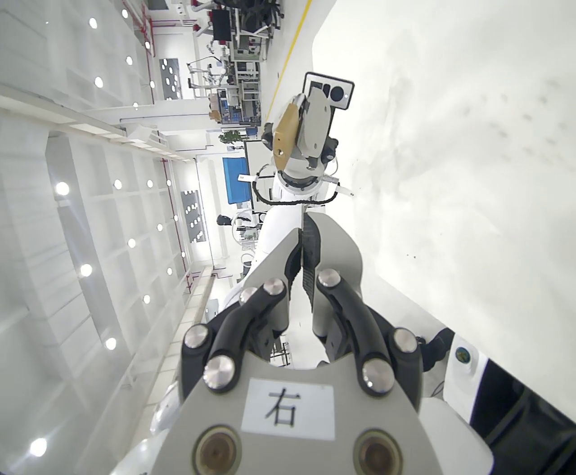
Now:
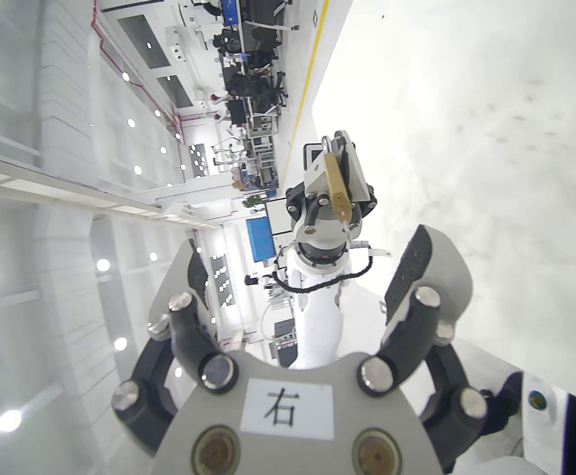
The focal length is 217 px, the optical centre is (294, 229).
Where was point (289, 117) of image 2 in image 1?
[282, 42]
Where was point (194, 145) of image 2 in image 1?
[166, 60]
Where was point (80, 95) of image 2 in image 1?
out of view
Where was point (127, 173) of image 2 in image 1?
[86, 85]
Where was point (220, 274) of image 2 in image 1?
[191, 210]
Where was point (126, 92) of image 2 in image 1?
out of view
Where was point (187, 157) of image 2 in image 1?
[158, 72]
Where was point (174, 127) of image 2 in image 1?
[144, 33]
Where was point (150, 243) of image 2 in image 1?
[114, 169]
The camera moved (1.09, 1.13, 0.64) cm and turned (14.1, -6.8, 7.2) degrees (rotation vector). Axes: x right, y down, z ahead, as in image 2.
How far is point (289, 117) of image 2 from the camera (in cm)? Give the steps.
Match in image 1: (282, 42)
Lens distortion: too large to triangulate
Estimated depth ~ 411.5 cm
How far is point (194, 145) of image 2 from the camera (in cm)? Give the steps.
Match in image 1: (166, 60)
Lens distortion: too large to triangulate
Estimated depth ~ 633.5 cm
